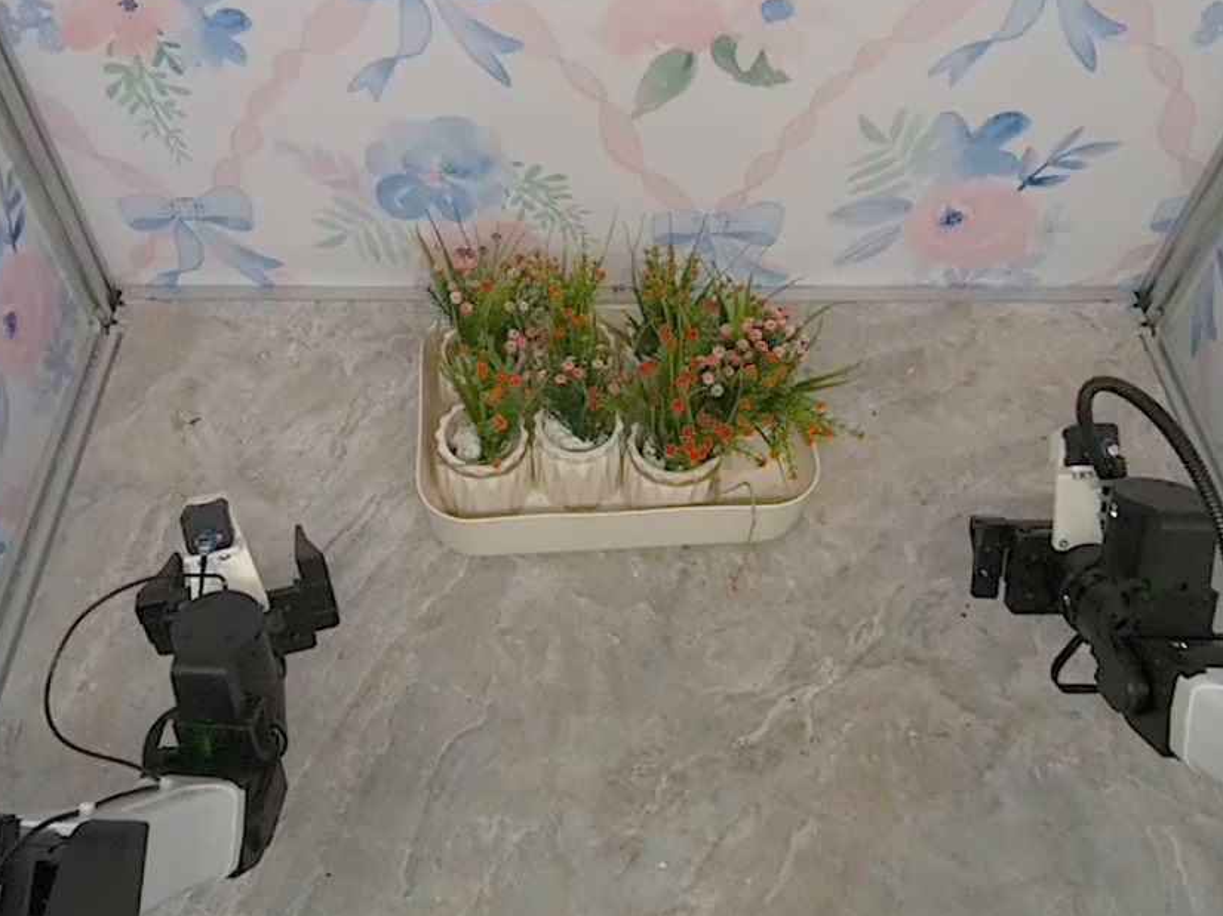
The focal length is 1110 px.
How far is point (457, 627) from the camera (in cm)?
98.0
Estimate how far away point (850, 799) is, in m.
0.883
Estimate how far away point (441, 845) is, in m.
0.862
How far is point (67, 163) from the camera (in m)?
1.133
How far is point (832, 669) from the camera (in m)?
0.959
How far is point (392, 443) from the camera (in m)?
1.109
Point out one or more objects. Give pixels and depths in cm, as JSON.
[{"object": "pink gypsophila in white pot", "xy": [481, 291], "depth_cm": 100.1}, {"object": "pink gypsophila pot", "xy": [581, 429], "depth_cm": 103.1}]
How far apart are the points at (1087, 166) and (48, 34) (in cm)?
102.8
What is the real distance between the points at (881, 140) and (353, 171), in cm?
54.1
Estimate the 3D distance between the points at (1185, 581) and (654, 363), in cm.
43.0
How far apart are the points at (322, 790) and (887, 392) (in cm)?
67.9
